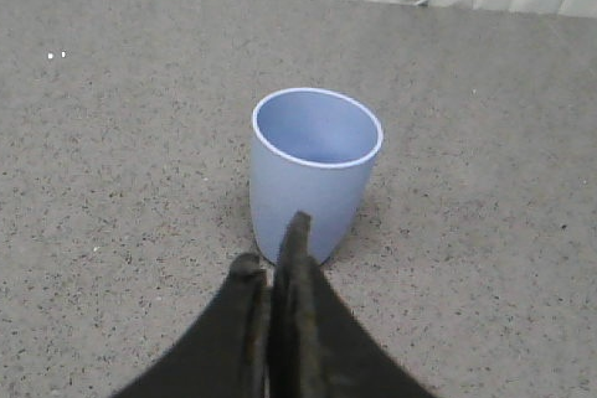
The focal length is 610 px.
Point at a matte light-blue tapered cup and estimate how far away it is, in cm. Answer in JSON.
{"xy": [318, 140], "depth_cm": 41.1}
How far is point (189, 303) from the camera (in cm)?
37.8
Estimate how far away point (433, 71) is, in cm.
64.3
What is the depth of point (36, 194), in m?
0.434
